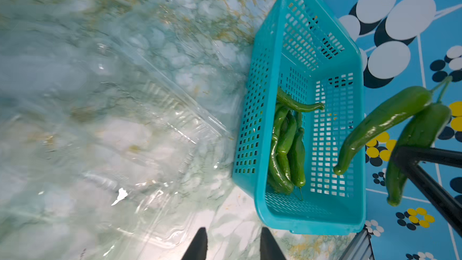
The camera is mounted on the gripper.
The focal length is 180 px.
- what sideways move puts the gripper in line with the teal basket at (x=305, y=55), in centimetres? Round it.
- Right by 17cm
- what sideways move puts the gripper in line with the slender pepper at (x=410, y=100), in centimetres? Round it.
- Right by 16cm
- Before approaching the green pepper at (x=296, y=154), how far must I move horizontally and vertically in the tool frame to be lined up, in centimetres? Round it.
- Right by 11cm, down by 7cm
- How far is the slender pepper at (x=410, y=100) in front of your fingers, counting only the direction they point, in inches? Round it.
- 4in
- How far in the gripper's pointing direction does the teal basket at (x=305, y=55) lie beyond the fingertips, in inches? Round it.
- 15in
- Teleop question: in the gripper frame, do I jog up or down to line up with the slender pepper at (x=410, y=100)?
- Up
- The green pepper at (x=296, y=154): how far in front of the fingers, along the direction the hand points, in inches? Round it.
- 8in
